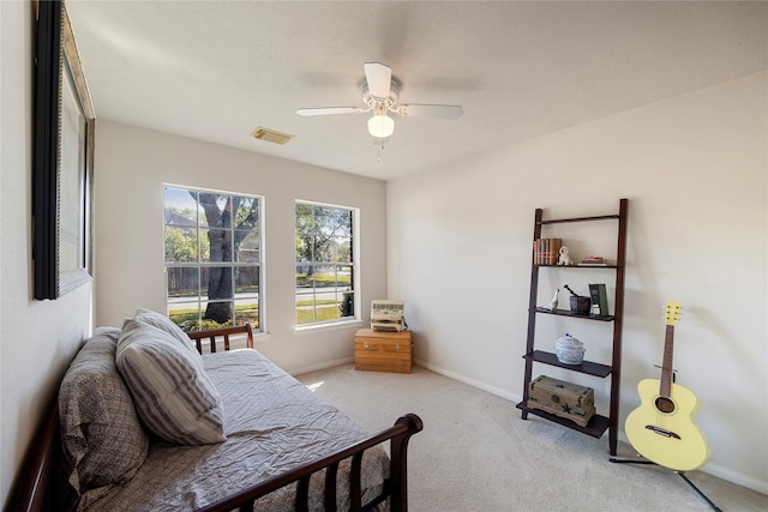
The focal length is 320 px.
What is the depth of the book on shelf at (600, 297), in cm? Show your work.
Endpoints: (597, 283), (600, 316)
Physical size ≈ 23.9 cm
Size in pixels = √((600 − 597)² + (316 − 283)²) = 33 px
Distance = focal length × physical size ÷ size in pixels = 320 × 23.9 ÷ 33 = 231.8 cm
